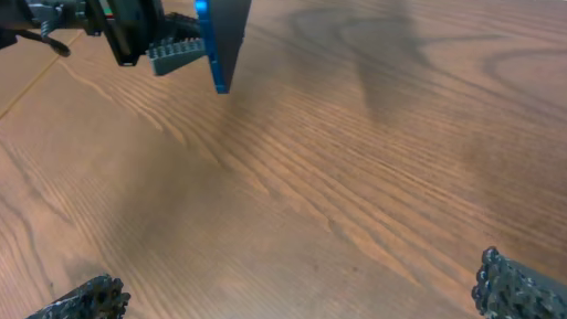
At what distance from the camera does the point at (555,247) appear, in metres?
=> roughly 0.280 meters
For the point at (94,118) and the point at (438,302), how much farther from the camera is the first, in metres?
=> roughly 0.319 meters
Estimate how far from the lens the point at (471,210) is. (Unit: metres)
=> roughly 0.318 meters
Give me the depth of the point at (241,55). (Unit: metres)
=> roughly 0.547 meters
